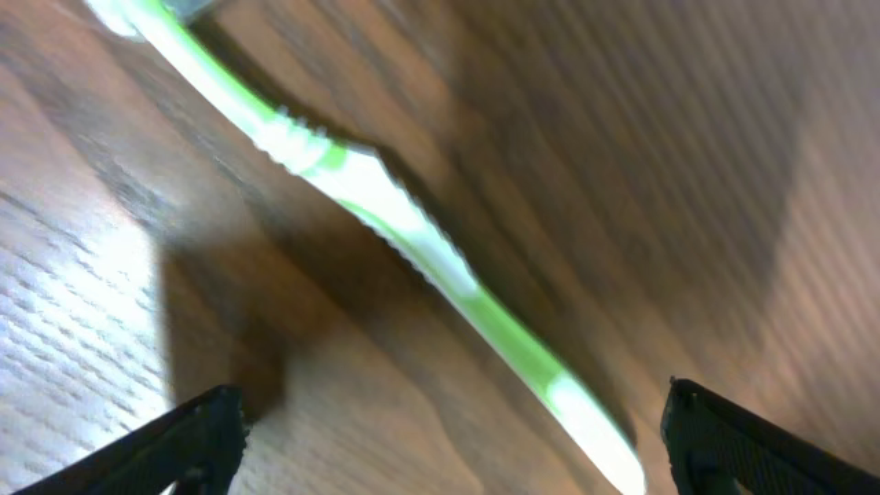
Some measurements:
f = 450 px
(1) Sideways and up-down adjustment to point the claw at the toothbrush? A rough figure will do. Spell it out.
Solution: left: one inch, then up: two inches
